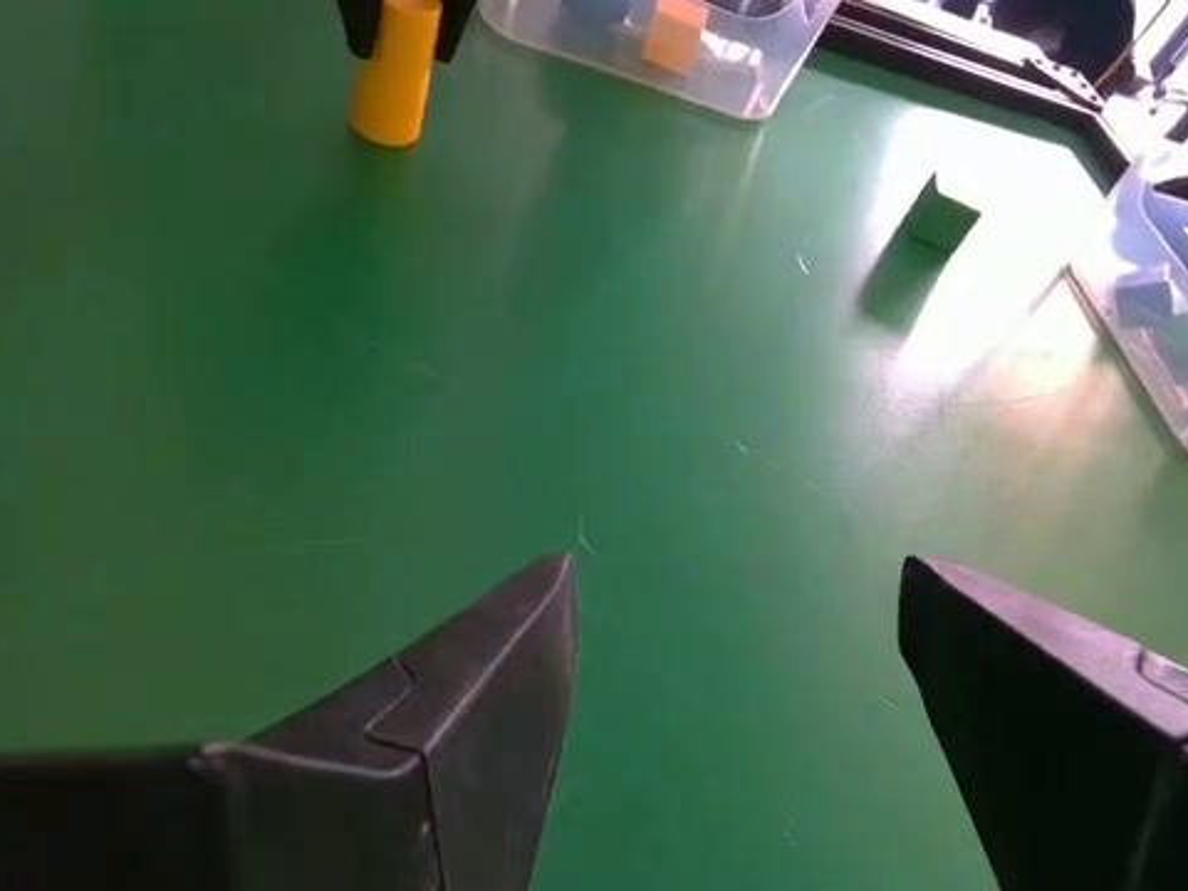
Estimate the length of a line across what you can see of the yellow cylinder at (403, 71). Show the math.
Physical size ≈ 2.5 cm
Edges: (365, 65), (429, 76)
Apparent size = √((429 - 365)² + (76 - 65)²) = 65 px
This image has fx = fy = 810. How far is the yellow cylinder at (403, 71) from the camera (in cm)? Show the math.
Depth = focal length · physical size / apparent size = 810 · 2.5 / 65 = 31.2 cm
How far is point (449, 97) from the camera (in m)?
0.40
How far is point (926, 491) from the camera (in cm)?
34.3
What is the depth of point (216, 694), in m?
0.20
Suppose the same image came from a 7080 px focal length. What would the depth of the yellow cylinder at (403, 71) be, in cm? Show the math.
Depth = focal length · physical size / apparent size = 7080 · 2.5 / 65 = 272.3 cm
